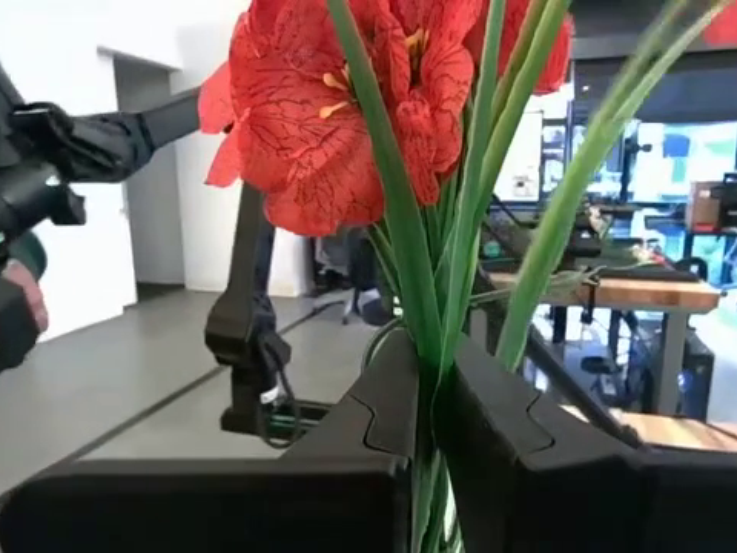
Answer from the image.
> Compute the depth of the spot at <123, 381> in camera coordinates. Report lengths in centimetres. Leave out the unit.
286.5
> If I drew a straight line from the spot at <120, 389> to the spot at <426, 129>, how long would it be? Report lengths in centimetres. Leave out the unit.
308.0
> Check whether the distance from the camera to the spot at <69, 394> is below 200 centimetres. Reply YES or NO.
NO
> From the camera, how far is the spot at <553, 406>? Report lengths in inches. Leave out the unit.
2.8
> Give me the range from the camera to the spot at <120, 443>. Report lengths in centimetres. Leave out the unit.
224.3
